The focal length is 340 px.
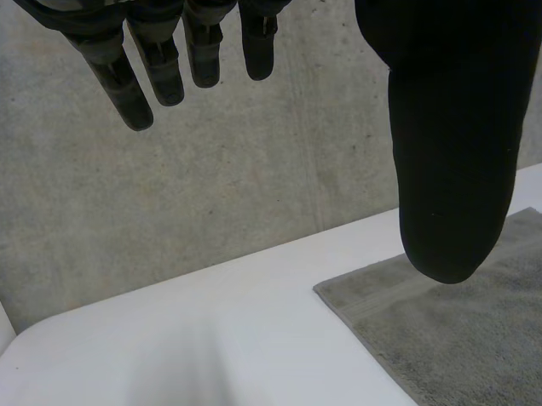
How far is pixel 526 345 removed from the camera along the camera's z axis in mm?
291

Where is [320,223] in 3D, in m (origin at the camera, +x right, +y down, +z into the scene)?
(0.102, 0.042, 0.688)

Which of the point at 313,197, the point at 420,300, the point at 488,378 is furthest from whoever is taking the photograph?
the point at 313,197

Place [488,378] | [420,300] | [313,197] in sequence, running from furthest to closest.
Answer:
[313,197] → [420,300] → [488,378]

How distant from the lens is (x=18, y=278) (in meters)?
0.540

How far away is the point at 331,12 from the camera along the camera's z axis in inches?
24.15

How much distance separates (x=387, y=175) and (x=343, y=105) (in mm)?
182

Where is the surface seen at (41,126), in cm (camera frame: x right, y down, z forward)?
(-35.3, -11.8, 51.1)

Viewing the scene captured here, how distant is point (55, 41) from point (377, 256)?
1.927 feet

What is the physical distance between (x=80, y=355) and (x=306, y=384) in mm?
311

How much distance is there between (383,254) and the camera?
0.523 meters

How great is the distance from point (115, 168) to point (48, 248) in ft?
0.563

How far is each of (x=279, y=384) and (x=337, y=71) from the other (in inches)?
21.49

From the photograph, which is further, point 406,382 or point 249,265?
point 249,265

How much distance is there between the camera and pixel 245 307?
46.2 centimetres

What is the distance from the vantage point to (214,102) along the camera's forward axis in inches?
22.85

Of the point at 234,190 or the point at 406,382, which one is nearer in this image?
the point at 406,382

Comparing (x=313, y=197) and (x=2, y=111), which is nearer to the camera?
(x=2, y=111)

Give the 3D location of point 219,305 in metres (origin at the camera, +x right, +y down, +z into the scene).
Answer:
(-0.075, 0.150, 0.483)

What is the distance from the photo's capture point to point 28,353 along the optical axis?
0.466 meters

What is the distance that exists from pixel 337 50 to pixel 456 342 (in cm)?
52.9

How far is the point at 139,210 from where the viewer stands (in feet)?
1.893

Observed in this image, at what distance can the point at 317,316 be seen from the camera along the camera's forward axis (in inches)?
15.98
